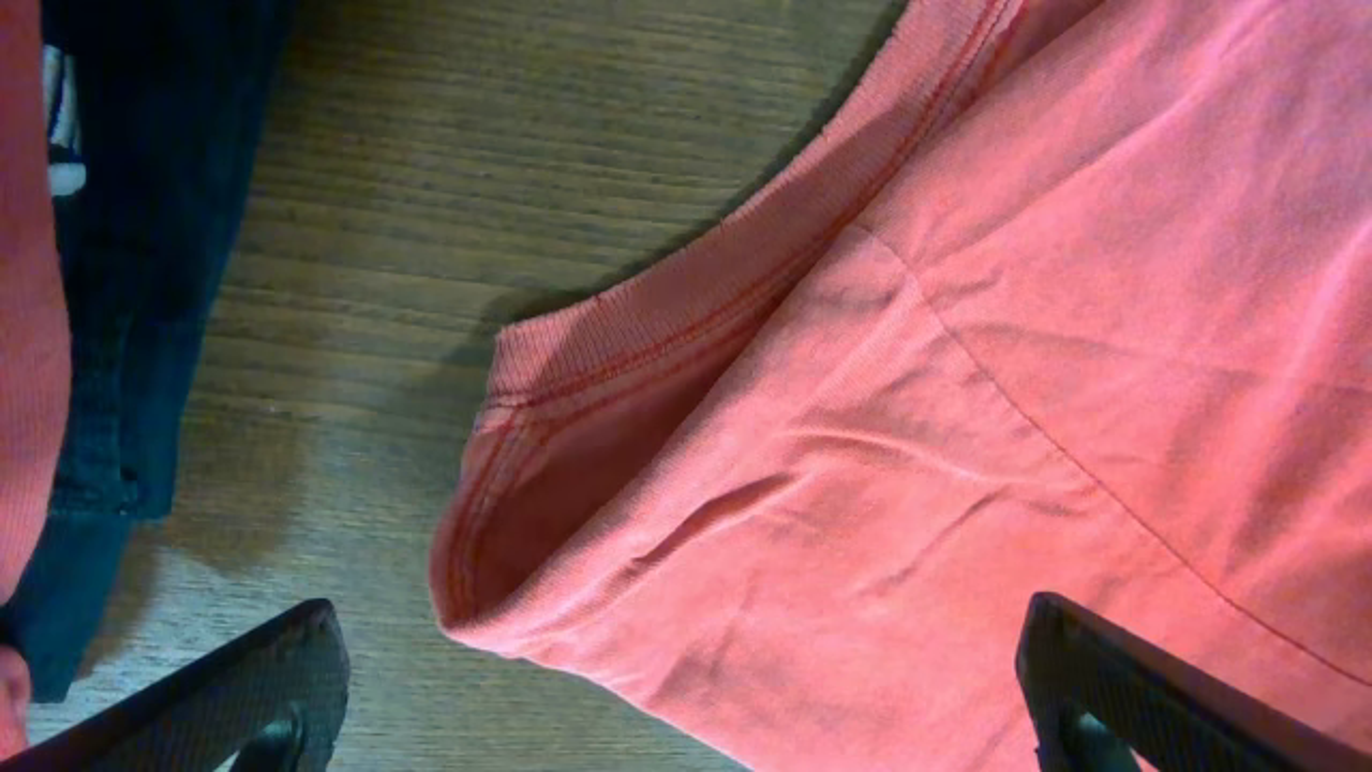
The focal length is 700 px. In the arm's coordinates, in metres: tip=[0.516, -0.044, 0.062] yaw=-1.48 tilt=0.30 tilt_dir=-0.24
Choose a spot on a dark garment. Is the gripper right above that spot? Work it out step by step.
Dark garment: pixel (174, 56)
Going straight down, the gripper lands at: (654, 493)
Gap right in the image ≈ -0.079 m
Gap up in the image ≈ 0.082 m
Image right, in the arm's axes = (cos(yaw), sin(yaw)) = (cos(-1.48), sin(-1.48)) = (0.091, -0.996)
Image up, in the arm's axes = (-sin(yaw), cos(yaw)) = (0.996, 0.091)
Move = gap right × image right + gap up × image up = -0.079 × (0.091, -0.996) + 0.082 × (0.996, 0.091) = (0.074, 0.086) m
Goal = tip + move = (0.516, -0.044) + (0.074, 0.086) = (0.590, 0.042) m
Distance to move = √(0.074² + 0.086²) = 0.113 m
Lined up (within 0.02 m)? 0.113 ≥ 0.02, so no
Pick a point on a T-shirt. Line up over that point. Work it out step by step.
T-shirt: pixel (982, 384)
Going straight down, the gripper lands at: (654, 493)
Gap right in the image ≈ 0.078 m
Gap up in the image ≈ 0.024 m
Image right, in the arm's axes = (cos(yaw), sin(yaw)) = (cos(-1.48), sin(-1.48)) = (0.091, -0.996)
Image up, in the arm's axes = (-sin(yaw), cos(yaw)) = (0.996, 0.091)
Move = gap right × image right + gap up × image up = 0.078 × (0.091, -0.996) + 0.024 × (0.996, 0.091) = (0.031, -0.076) m
Goal = tip + move = (0.516, -0.044) + (0.031, -0.076) = (0.547, -0.120) m
Distance to move = √(0.031² + (-0.076)²) = 0.082 m
Lined up to begin with (within 0.02 m)? 0.082 ≥ 0.02, so no
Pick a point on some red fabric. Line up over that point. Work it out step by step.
Red fabric: pixel (35, 354)
Going straight down, the gripper lands at: (654, 493)
Gap right in the image ≈ -0.093 m
Gap up in the image ≈ 0.037 m
Image right, in the arm's axes = (cos(yaw), sin(yaw)) = (cos(-1.48), sin(-1.48)) = (0.091, -0.996)
Image up, in the arm's axes = (-sin(yaw), cos(yaw)) = (0.996, 0.091)
Move = gap right × image right + gap up × image up = -0.093 × (0.091, -0.996) + 0.037 × (0.996, 0.091) = (0.028, 0.096) m
Goal = tip + move = (0.516, -0.044) + (0.028, 0.096) = (0.544, 0.052) m
Distance to move = √(0.028² + 0.096²) = 0.100 m
Lined up to begin with (within 0.02 m)? 0.100 ≥ 0.02, so no
